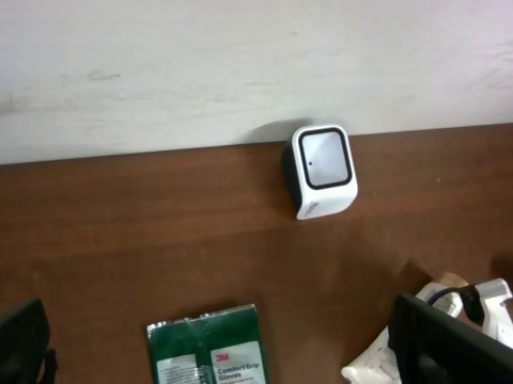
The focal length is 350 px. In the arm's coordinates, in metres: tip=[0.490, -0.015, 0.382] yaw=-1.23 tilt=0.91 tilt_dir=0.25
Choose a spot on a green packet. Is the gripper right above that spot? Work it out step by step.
Green packet: at (206, 348)
Where the gripper would land: (184, 349)
Gap right in the picture ≈ 0.029 m
Gap up in the picture ≈ 0.001 m
Picture right, in the arm's axes = (cos(yaw), sin(yaw)) = (cos(-1.23), sin(-1.23)) = (0.334, -0.942)
Picture up, in the arm's axes = (-sin(yaw), cos(yaw)) = (0.942, 0.334)
Move = gap right × picture right + gap up × picture up = 0.029 × (0.334, -0.942) + 0.001 × (0.942, 0.334) = (0.011, -0.027) m
Target = tip + move = (0.490, -0.015) + (0.011, -0.027) = (0.501, -0.042) m
Distance to move = √(0.011² + (-0.027)²) = 0.029 m
Lined up (within 0.02 m)? 0.029 ≥ 0.02, so no
